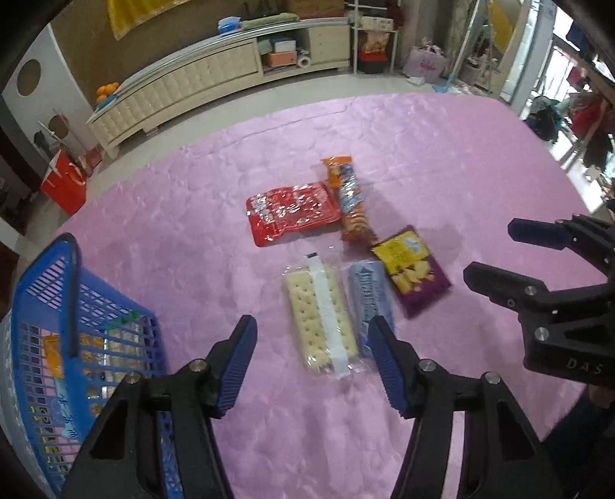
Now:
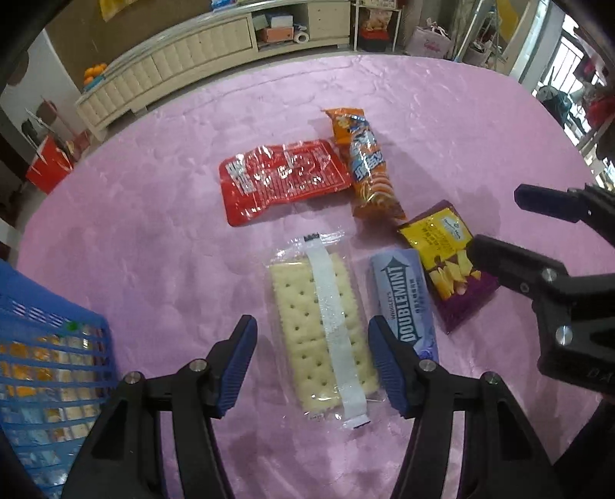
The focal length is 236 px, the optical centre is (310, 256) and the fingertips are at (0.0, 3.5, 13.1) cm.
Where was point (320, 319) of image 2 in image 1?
[317, 306]
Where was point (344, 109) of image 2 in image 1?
[336, 158]
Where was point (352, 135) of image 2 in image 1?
[341, 181]
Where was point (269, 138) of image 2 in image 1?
[282, 180]
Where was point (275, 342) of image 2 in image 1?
[287, 321]
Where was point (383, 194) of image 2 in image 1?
[361, 224]
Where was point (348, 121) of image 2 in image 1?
[339, 169]
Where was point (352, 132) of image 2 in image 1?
[341, 179]
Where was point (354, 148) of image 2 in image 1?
[342, 191]
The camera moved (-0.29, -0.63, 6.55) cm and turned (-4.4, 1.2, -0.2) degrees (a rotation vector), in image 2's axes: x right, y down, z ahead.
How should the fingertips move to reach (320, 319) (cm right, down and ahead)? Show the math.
In image 1: (317, 306)
Lens distortion: small
Corrected for the turn = (317, 306) rotated by (4.4, -1.2, 0.2) degrees = (312, 287)
Disparity in y = 287 − 319 = -32 px
Pixels from centre = 287 − 256 = 31 px
Depth = (focal length × move down − pixels from centre × move ahead) / disparity = (236 × (-0.63) − 31 × 6.55) / (-32) = (-148.68 − 203.05) / (-32) = -351.73 / (-32) = 11.0 cm
Right of the camera = (x − centre x) × depth / focal length = (320 − 310) × 11.0 / 236 = 0.5 cm
Down from the camera = (y − centre y) × depth / focal length = (319 − 256) × 11.0 / 236 = 2.9 cm
From the fingertips = (right, down, depth) − fingertips = (0.5, 2.9, 11.0) − (0.0, 3.5, 13.1) = (0.5, -0.6, -2.1) cm
Would closing now pinch that exact spot? maybe
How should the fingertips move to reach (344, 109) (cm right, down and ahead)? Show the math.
In image 1: (336, 158)
Lens distortion: too large to triangulate
Estimated depth ≈ 14.6 cm
Right of the camera ≈ 2.5 cm
Down from the camera ≈ -10.7 cm
From the fingertips = (right, down, depth) − fingertips = (2.5, -10.7, 14.6) − (0.0, 3.5, 13.1) = (2.5, -14.2, 1.5) cm
Would closing now pinch that exact spot? no
